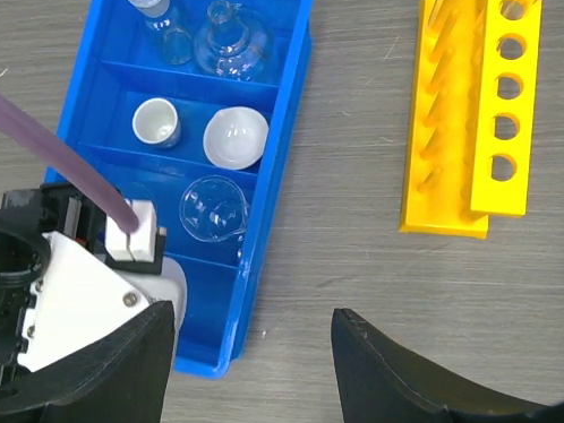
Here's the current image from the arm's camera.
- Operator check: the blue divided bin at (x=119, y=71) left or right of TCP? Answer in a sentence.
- I'd say left.
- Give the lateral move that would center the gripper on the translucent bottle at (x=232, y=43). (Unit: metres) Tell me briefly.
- Best guess: 0.022 m left.
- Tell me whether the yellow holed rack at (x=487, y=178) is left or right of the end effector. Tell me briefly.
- Right, no doubt.
